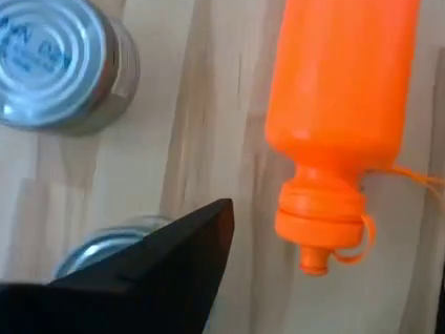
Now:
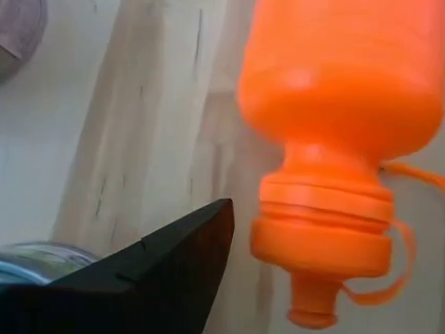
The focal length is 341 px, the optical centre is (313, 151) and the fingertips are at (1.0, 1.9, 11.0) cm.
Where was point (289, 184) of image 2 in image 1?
[294, 193]
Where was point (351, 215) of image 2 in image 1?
[330, 213]
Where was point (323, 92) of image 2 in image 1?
[315, 143]
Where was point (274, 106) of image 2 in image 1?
[287, 145]
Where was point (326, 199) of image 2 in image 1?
[315, 204]
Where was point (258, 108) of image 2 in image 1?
[278, 143]
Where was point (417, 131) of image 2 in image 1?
[380, 160]
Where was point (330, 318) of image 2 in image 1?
[324, 270]
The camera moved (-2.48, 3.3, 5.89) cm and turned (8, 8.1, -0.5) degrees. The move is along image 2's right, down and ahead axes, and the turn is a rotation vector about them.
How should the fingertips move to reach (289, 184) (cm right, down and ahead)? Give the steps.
In image 1: (294, 193)
Lens distortion: small
Without the rotation = (294, 193) rotated by (-8, -8.1, 0.5) degrees = (243, 243)
Disparity in y = 243 - 184 = 59 px
Pixels from centre = 243 - 151 = 92 px
Depth = (focal length × move down - pixels from centre × move ahead) / disparity = (341 × 3.3 - 92 × 5.89) / 59 = (1125.3 - 541.88) / 59 = 583.42 / 59 = 9.9 cm
Right of the camera = (x - centre x) × depth / focal length = (289 - 313) × 9.9 / 341 = -0.7 cm
Down from the camera = (y - centre y) × depth / focal length = (184 - 151) × 9.9 / 341 = 1.0 cm
Offset = (right, down, depth) - fingertips = (-0.7, 1.0, 9.9) - (1.0, 1.9, 11.0) = (-1.7, -0.9, -1.1) cm
Between the fingers? maybe
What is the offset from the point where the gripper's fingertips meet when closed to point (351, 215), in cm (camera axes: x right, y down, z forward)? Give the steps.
In image 1: (330, 213)
Lens distortion: small
Without the rotation = (330, 213) rotated by (-8, -8.1, 0.5) degrees = (281, 264)
Disparity in x = 281 - 351 = -70 px
Pixels from centre = 281 - 313 = -32 px
Depth = (focal length × move right - pixels from centre × move ahead) / disparity = (341 × (-2.48) - (-32) × 5.89) / (-70) = (-845.68 - (-188.48)) / (-70) = -657.2 / (-70) = 9.4 cm
Right of the camera = (x - centre x) × depth / focal length = (351 - 313) × 9.4 / 341 = 1.0 cm
Down from the camera = (y - centre y) × depth / focal length = (215 - 151) × 9.4 / 341 = 1.8 cm
Offset = (right, down, depth) - fingertips = (1.0, 1.8, 9.4) - (1.0, 1.9, 11.0) = (0.0, -0.1, -1.6) cm
Between the fingers? yes
